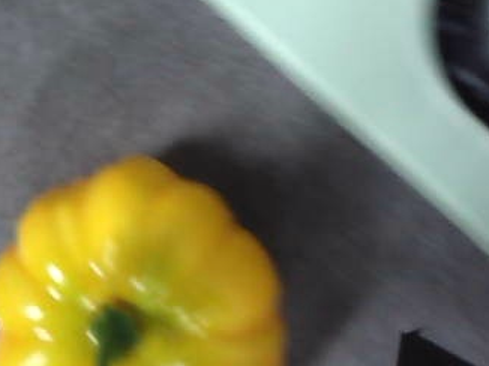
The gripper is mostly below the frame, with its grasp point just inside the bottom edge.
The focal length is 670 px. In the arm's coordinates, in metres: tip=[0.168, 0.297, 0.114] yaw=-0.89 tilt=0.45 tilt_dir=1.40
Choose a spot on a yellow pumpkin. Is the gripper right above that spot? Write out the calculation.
Yellow pumpkin: pixel (137, 317)
Where the gripper would land: (205, 311)
Offset right in the image ≈ -0.018 m
Offset up in the image ≈ -0.003 m
Image right, in the arm's axes = (cos(yaw), sin(yaw)) = (cos(-0.89), sin(-0.89)) = (0.629, -0.777)
Image up, in the arm's axes = (-sin(yaw), cos(yaw)) = (0.777, 0.629)
Move = offset right × image right + offset up × image up = -0.018 × (0.629, -0.777) + (-0.003) × (0.777, 0.629) = (-0.014, 0.012) m
Goal = tip + move = (0.168, 0.297) + (-0.014, 0.012) = (0.154, 0.309) m
Length of the move = √((-0.014)² + 0.012²) = 0.018 m
Lined up (within 0.02 m)? 0.018 < 0.02, so yes
